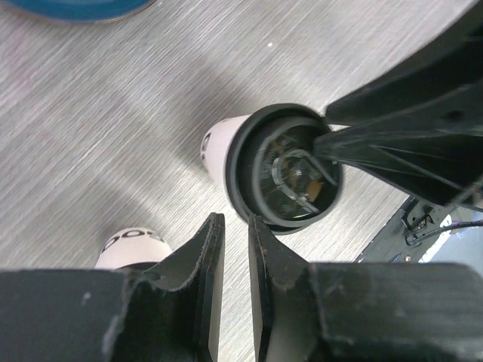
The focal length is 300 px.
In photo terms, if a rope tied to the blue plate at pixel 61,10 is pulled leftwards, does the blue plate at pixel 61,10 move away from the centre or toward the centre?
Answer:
Away from the centre
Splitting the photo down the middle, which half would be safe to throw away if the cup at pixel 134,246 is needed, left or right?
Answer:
Right
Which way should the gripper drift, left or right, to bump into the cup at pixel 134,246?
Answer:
Left
